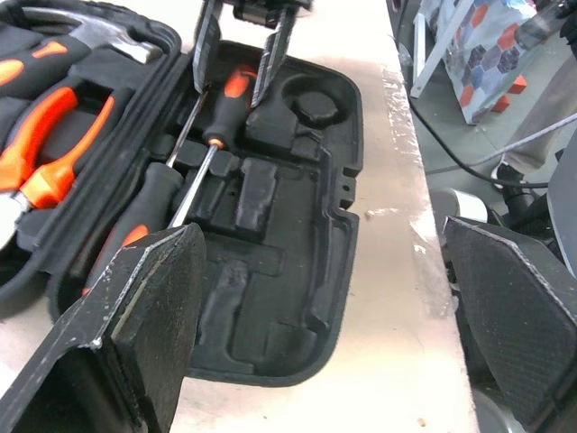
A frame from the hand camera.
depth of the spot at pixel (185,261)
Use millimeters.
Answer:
82
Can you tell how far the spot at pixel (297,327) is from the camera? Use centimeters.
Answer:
18.3
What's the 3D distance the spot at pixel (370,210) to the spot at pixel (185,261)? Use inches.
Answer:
7.3
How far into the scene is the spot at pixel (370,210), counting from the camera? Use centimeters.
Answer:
24.9
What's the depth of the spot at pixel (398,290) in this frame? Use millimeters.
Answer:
221
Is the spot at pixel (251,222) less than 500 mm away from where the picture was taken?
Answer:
Yep.
